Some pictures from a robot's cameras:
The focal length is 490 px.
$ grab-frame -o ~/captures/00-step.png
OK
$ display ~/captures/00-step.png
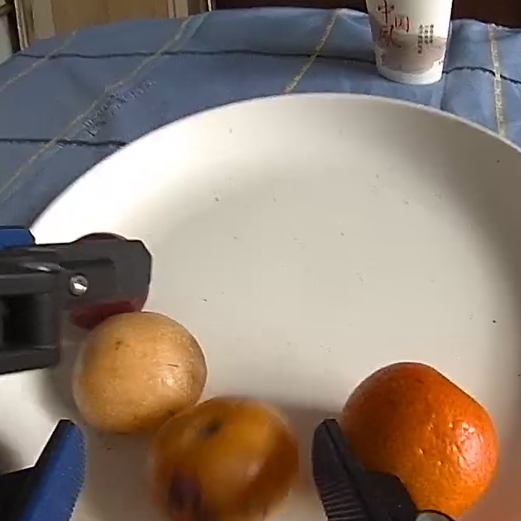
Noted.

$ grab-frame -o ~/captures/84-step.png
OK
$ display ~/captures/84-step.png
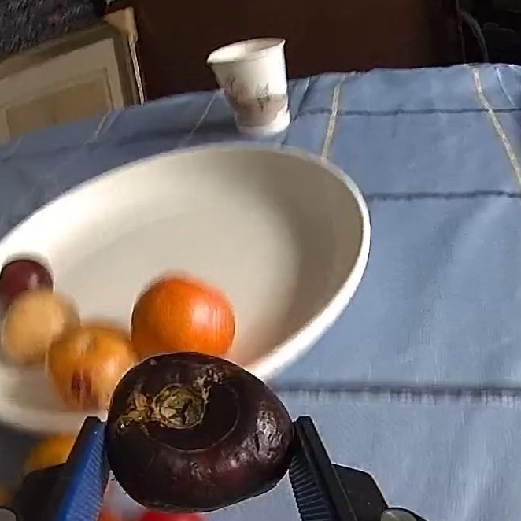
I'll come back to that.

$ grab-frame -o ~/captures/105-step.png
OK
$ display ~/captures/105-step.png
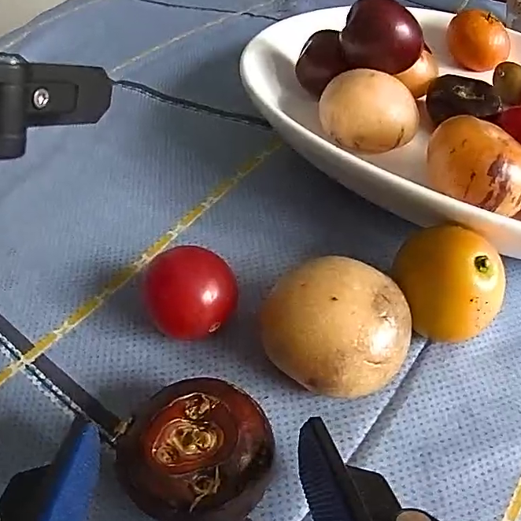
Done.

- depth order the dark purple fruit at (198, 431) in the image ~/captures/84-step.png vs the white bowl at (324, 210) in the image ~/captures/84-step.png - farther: The white bowl
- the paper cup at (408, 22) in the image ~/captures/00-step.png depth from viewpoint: 27.2 centimeters
